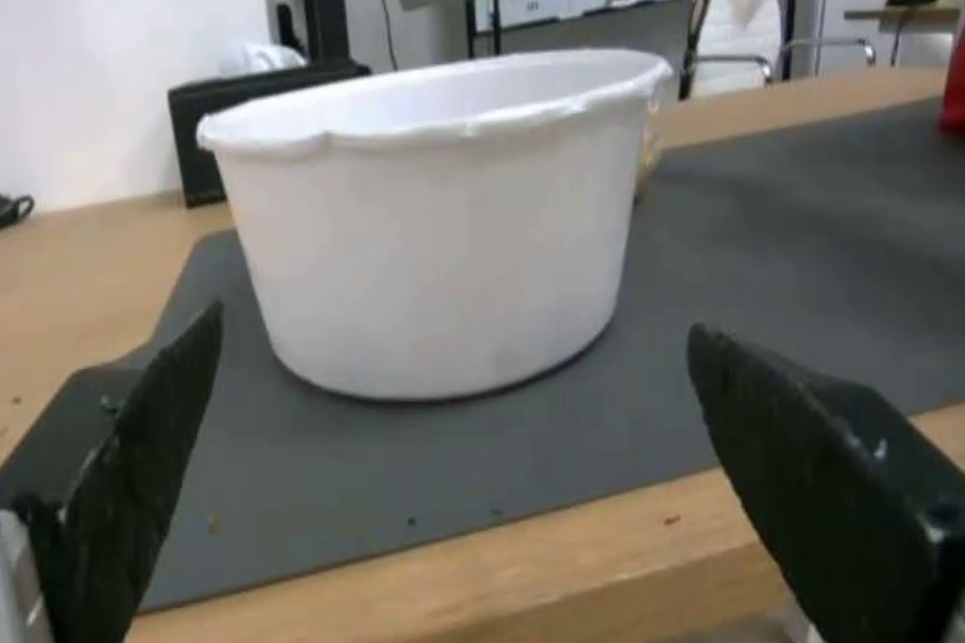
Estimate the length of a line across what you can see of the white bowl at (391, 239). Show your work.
Actual span ≈ 17.5 cm
Edges: (248, 263), (631, 201)
Span in pixels = √((631 − 248)² + (263 − 201)²) = 388 px
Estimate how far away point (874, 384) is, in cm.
24.2
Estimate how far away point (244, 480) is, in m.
0.243
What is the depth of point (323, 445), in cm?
25.5
